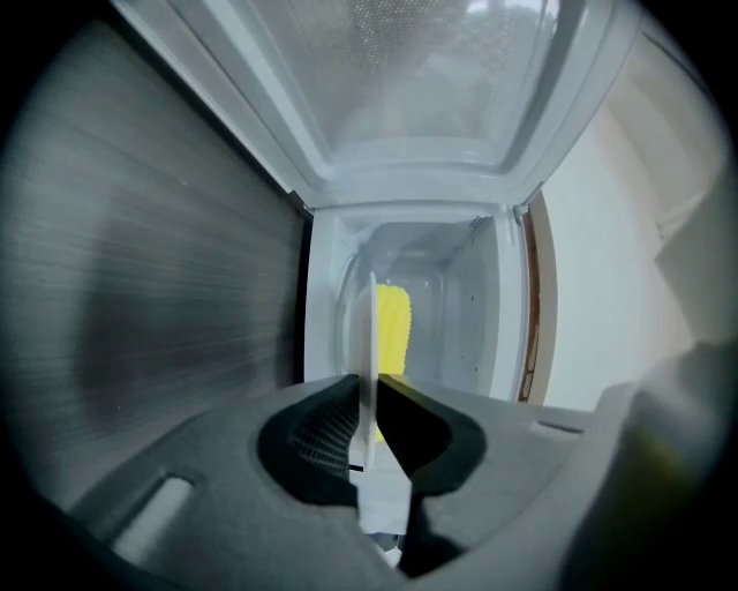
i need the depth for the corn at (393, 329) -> 14.8 cm
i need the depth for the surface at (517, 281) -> 14.7 cm
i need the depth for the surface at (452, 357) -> 33.9 cm
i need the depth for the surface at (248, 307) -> 12.4 cm
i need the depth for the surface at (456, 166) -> 11.6 cm
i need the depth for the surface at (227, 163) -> 8.6 cm
